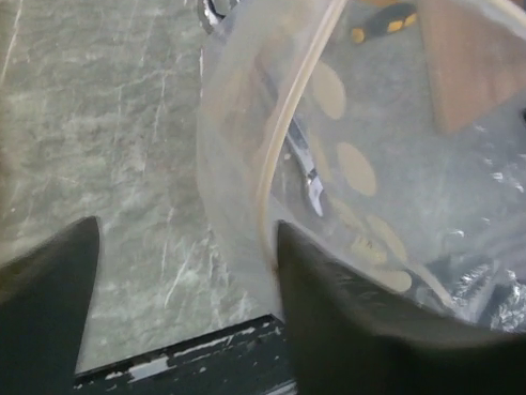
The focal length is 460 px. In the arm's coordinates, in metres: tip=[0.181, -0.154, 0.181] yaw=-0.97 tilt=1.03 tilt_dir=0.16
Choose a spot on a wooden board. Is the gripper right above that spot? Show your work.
Wooden board: at (476, 80)
Where the gripper would land: (40, 202)
Error right in the image ~ 0.088 m
Error up in the image ~ 0.052 m
Image right, in the arm's axes = (cos(yaw), sin(yaw)) = (cos(-0.97), sin(-0.97)) = (0.565, -0.825)
Image up, in the arm's axes = (-sin(yaw), cos(yaw)) = (0.825, 0.565)
Move = error right * image right + error up * image up = 0.088 * (0.565, -0.825) + 0.052 * (0.825, 0.565) = (0.093, -0.043) m
New position = tip + move = (0.181, -0.154) + (0.093, -0.043) = (0.274, -0.197) m
Distance to move = sqrt(0.093**2 + (-0.043)**2) = 0.102 m
Lined up (within 0.02 m)? 0.102 >= 0.02, so no
